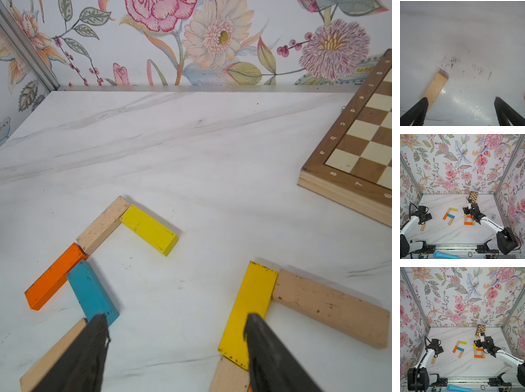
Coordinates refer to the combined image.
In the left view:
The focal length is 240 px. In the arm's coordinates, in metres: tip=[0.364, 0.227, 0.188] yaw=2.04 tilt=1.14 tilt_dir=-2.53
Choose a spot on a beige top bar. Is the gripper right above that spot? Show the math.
Beige top bar: pixel (329, 308)
Going straight down, the gripper lands at: (225, 363)
Offset right in the image ~ 0.100 m
Offset up in the image ~ 0.039 m
Image right, in the arm's axes = (cos(yaw), sin(yaw)) = (cos(2.04), sin(2.04)) = (-0.452, 0.892)
Image up, in the arm's axes = (-sin(yaw), cos(yaw)) = (-0.892, -0.452)
Move = offset right * image right + offset up * image up = 0.100 * (-0.452, 0.892) + 0.039 * (-0.892, -0.452) = (-0.080, 0.072) m
Target = tip + move = (0.364, 0.227) + (-0.080, 0.072) = (0.284, 0.299) m
Distance to move = sqrt((-0.080)**2 + 0.072**2) = 0.108 m
Lined up (within 0.02 m)? 0.108 >= 0.02, so no
